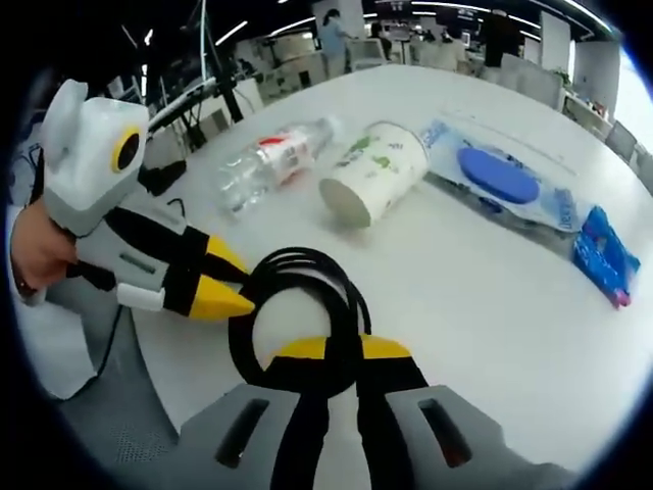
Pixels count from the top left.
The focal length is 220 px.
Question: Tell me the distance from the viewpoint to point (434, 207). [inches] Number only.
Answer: 7.3

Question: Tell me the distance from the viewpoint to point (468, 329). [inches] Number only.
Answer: 4.6

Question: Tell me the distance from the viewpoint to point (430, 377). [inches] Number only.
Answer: 4.1

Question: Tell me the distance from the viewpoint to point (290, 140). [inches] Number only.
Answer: 8.4

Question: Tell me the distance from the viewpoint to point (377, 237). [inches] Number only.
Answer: 6.9

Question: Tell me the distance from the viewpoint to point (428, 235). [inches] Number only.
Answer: 6.6

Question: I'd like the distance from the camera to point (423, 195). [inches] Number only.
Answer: 7.7

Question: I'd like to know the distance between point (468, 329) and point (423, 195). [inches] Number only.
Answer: 5.1

